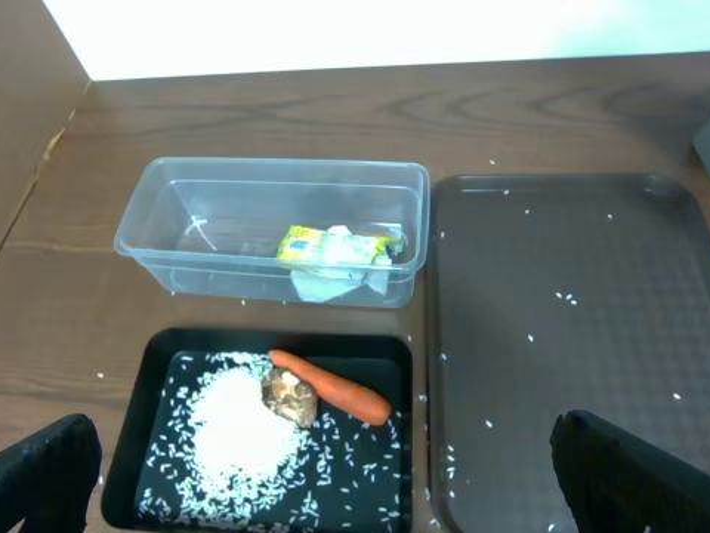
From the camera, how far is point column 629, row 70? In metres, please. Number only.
0.700
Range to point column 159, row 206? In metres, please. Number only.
0.551
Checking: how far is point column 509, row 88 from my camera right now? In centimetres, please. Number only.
70.0
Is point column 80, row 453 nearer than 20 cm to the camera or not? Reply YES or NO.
YES
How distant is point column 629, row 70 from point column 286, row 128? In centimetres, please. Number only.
49.5
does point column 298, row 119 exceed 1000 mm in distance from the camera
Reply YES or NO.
NO
